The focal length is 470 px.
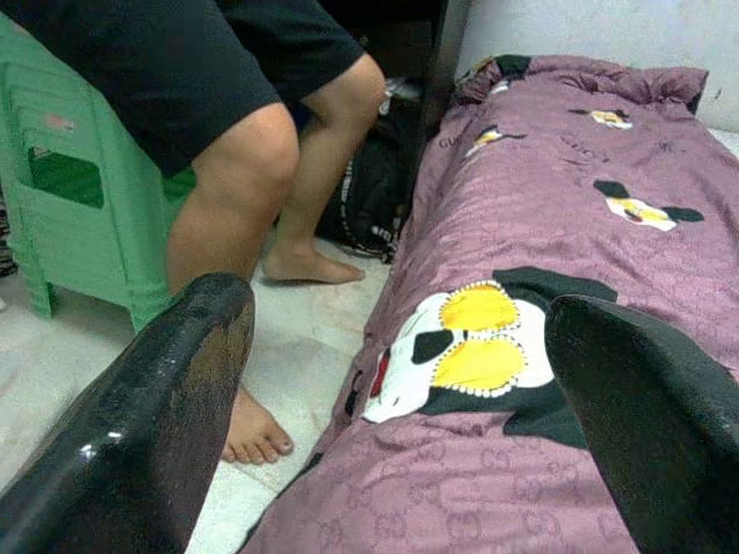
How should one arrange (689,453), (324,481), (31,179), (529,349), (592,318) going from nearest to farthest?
(689,453)
(592,318)
(324,481)
(529,349)
(31,179)

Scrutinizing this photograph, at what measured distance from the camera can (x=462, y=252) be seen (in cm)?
50.5

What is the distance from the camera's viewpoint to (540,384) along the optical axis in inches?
12.65

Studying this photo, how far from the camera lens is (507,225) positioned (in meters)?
0.543

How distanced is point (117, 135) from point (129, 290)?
0.258 m

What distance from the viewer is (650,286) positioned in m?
0.463

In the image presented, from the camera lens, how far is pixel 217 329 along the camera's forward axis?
0.256 ft

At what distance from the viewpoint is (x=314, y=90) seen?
809 millimetres

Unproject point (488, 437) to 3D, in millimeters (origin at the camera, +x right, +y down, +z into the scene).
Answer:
(69, 93, 274)

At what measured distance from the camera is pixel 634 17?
120.2cm

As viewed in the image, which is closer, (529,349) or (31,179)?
(529,349)

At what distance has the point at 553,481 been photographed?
0.250 m

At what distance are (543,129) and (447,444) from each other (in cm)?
79.6

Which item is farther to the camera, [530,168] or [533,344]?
[530,168]

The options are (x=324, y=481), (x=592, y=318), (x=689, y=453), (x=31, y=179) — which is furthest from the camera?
(x=31, y=179)

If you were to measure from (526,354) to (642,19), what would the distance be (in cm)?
125.2

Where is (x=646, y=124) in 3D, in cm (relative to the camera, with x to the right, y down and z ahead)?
(61.2, -33.7, 103.8)

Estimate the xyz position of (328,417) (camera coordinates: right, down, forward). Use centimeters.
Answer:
(-7.0, 24.3, 81.9)

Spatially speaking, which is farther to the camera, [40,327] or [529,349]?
[40,327]

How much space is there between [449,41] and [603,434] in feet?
3.928

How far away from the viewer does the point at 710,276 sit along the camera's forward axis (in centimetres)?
49.1

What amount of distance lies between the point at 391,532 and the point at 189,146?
0.480 m

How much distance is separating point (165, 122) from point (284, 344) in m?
0.512
